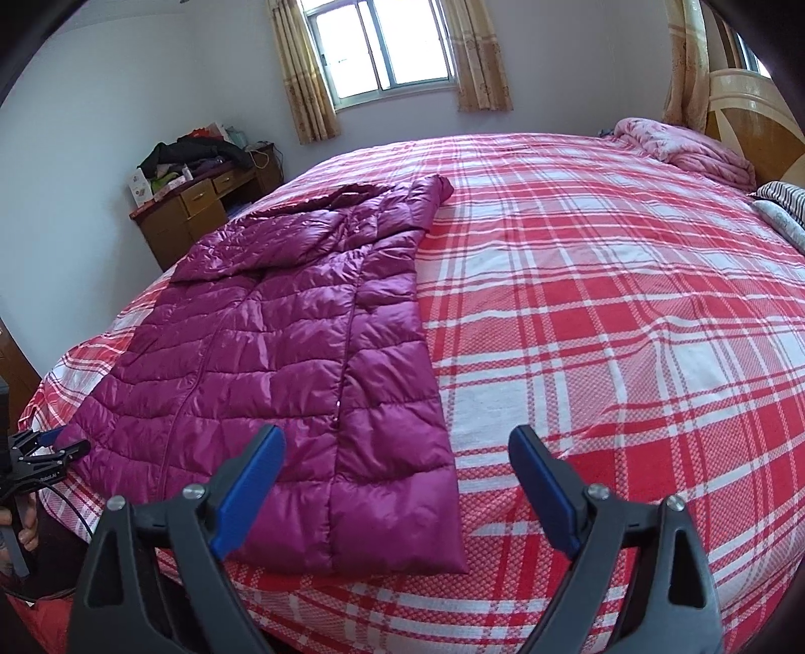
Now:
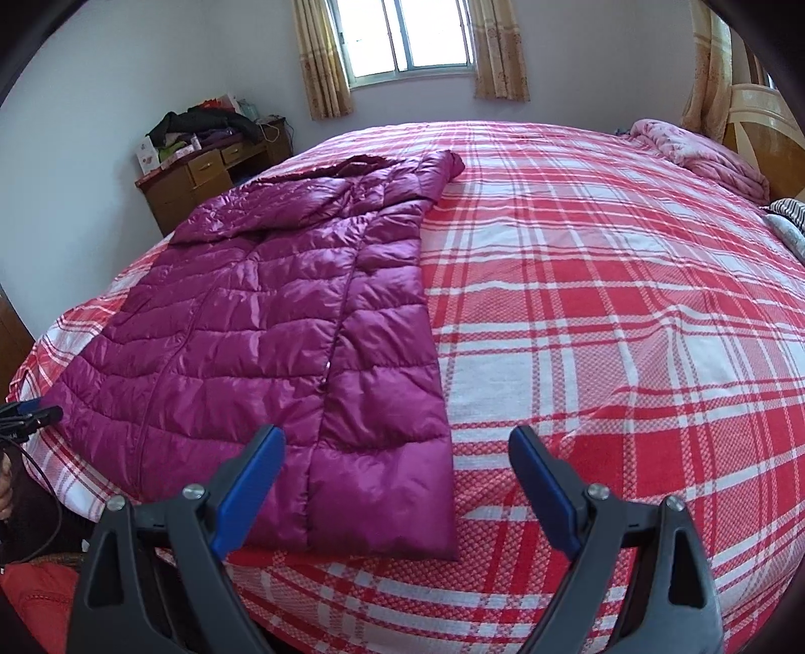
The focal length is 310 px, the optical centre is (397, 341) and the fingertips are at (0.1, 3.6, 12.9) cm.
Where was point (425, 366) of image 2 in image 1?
[428, 400]
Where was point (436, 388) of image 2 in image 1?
[439, 420]
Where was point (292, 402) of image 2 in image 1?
[307, 440]
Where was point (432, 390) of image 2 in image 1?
[435, 422]
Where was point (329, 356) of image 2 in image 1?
[338, 396]
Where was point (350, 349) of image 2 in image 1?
[357, 389]
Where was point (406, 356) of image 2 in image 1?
[410, 392]
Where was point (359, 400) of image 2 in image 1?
[369, 436]
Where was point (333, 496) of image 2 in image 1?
[353, 524]
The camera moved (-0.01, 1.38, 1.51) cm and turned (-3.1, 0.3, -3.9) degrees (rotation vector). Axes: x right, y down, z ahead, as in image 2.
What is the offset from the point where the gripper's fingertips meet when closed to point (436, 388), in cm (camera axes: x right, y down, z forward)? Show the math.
Match in image 1: (439, 420)
Lens distortion: too large to triangulate
Depth by eye ≈ 16.8 cm
Right of the camera = (x - centre x) * depth / focal length = (436 - 397) * 16.8 / 310 = 2.1 cm
Down from the camera = (y - centre y) * depth / focal length = (388 - 341) * 16.8 / 310 = 2.5 cm
Offset = (right, down, depth) - fingertips = (2.1, 2.5, 16.8) - (0.1, 3.6, 12.9) = (2.0, -1.1, 3.9) cm
Is that point where the fingertips would close? no
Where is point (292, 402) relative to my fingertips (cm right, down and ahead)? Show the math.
Match in image 1: (307, 440)
Lens distortion: too large to triangulate
Depth by eye ≈ 17.6 cm
Right of the camera ≈ -6.3 cm
Down from the camera ≈ 3.7 cm
Offset = (right, down, depth) - fingertips = (-6.3, 3.7, 17.6) - (0.1, 3.6, 12.9) = (-6.4, 0.1, 4.7) cm
Is that point where the fingertips would close? no
